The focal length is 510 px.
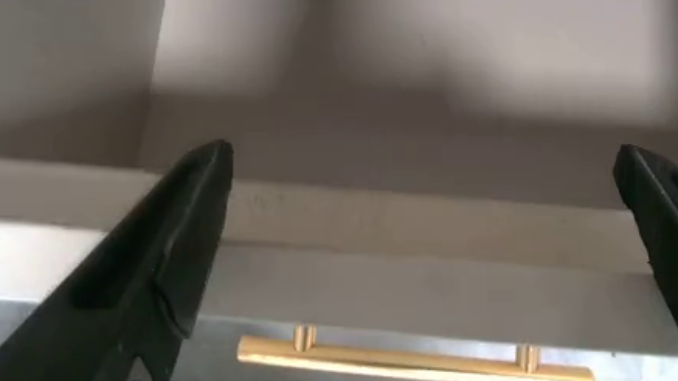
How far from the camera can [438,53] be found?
0.30 metres

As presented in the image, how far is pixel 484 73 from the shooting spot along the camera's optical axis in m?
0.30

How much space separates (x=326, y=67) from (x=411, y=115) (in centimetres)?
6.0

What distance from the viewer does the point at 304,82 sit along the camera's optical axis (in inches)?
11.99

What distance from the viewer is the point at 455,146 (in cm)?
29.0

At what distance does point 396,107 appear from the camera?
0.30 m

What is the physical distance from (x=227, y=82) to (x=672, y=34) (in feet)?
0.89

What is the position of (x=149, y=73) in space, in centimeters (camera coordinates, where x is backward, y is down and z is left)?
(-30.8, -6.9, 11.0)

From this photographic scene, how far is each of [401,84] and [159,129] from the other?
0.472 feet

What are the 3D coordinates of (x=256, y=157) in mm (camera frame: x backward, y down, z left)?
(-297, -19, 46)

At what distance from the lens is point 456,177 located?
0.934 feet

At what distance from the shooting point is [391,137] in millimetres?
294

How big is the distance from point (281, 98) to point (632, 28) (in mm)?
219

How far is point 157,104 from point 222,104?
3.8 cm

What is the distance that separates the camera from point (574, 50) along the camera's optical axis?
0.957ft

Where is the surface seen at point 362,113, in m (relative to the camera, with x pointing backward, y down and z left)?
(-0.298, -0.045, -0.014)

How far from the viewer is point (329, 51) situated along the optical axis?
1.009 feet

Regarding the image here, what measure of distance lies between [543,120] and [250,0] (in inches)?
7.63
